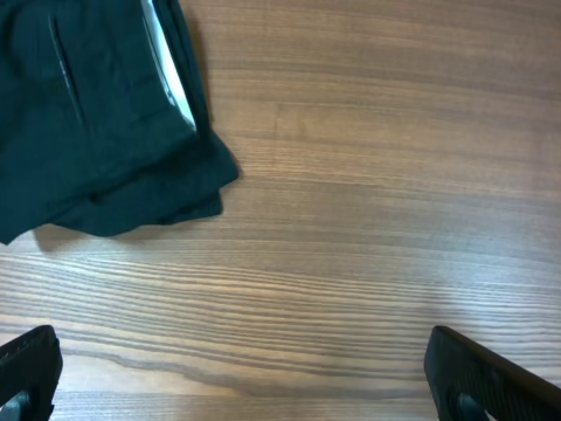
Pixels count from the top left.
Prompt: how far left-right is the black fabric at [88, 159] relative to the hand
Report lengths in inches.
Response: Maybe 6.6 in to the left.

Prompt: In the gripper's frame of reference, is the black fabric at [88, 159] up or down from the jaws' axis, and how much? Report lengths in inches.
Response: Go 2.2 in down.

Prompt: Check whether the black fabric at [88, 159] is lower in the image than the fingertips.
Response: No.

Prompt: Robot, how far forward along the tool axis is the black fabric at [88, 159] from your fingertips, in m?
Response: Looks like 0.312 m.

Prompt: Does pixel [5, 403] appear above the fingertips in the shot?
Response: No.

